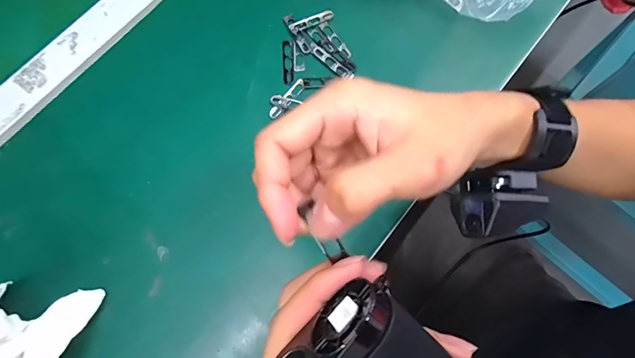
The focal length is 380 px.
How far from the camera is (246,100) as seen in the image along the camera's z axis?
330 millimetres

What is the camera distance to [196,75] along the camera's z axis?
345mm

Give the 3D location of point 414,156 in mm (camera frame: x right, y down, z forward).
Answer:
(41, -10, 163)

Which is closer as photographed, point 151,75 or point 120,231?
point 120,231

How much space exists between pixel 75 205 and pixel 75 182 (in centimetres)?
2.0

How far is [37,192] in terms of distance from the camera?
311 millimetres

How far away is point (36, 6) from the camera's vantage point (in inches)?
34.27

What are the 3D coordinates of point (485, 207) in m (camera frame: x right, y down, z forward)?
(0.101, 0.017, 0.229)

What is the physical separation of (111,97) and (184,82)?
0.213 feet

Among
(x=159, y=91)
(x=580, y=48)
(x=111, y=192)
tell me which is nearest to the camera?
(x=111, y=192)

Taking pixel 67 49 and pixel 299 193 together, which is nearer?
pixel 299 193

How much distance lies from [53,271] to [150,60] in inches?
7.70

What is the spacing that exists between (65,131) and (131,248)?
0.408ft

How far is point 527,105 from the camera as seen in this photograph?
0.704ft

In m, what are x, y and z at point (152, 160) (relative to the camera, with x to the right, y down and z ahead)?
(-0.138, -0.015, 0.317)

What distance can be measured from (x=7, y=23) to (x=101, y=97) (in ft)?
2.445

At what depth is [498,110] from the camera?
0.204 meters

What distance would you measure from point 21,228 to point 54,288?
2.46 inches

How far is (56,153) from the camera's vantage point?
0.321 m

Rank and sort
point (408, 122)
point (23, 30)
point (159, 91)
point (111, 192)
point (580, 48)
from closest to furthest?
point (408, 122) → point (111, 192) → point (159, 91) → point (23, 30) → point (580, 48)

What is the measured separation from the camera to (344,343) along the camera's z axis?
0.456 feet

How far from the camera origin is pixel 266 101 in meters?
0.328

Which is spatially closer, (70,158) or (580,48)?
(70,158)
